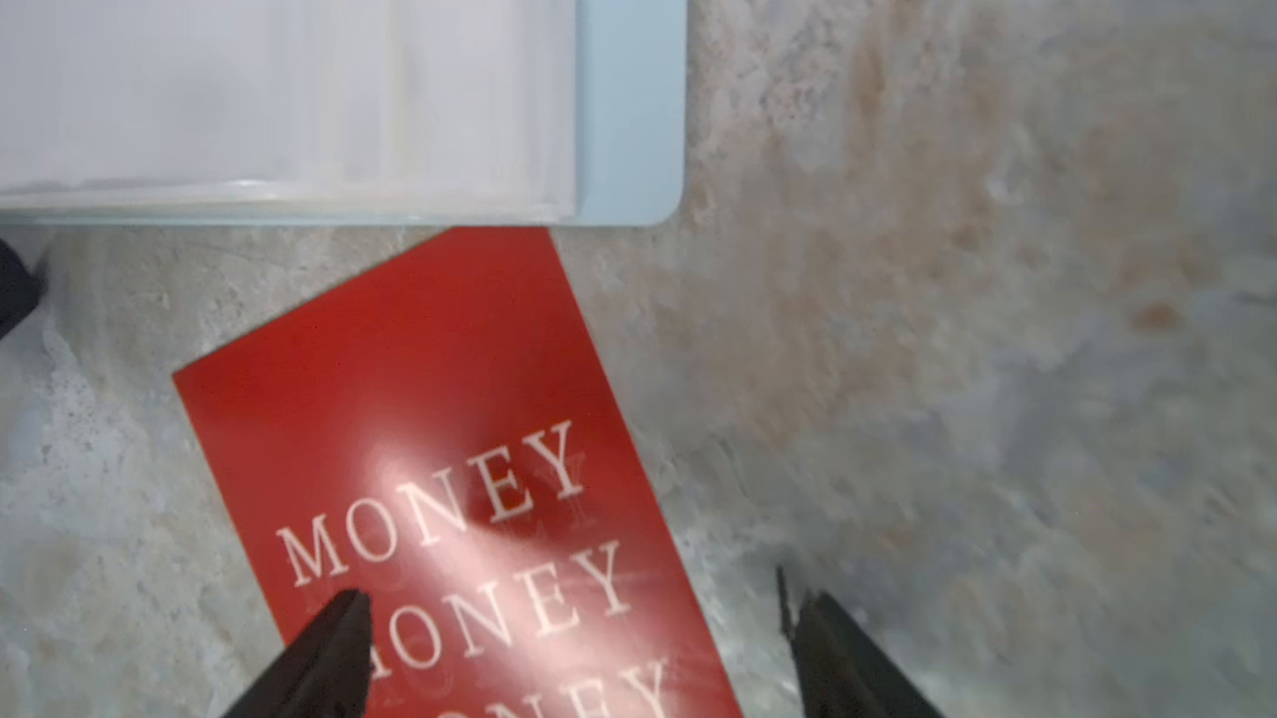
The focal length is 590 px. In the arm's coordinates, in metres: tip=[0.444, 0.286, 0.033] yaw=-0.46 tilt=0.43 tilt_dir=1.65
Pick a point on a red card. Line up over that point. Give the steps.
Red card: at (415, 435)
Where the gripper would land: (619, 557)
Gap right in the image ≈ -0.042 m
Gap up in the image ≈ 0.019 m
Image right, in the arm's axes = (cos(yaw), sin(yaw)) = (cos(-0.46), sin(-0.46)) = (0.896, -0.444)
Image up, in the arm's axes = (-sin(yaw), cos(yaw)) = (0.444, 0.896)
Move = gap right × image right + gap up × image up = -0.042 × (0.896, -0.444) + 0.019 × (0.444, 0.896) = (-0.029, 0.036) m
New position = tip + move = (0.444, 0.286) + (-0.029, 0.036) = (0.415, 0.322) m
Distance to move = √((-0.029)² + 0.036²) = 0.046 m
Lined up before the move (within 0.02 m)? 0.046 ≥ 0.02, so no
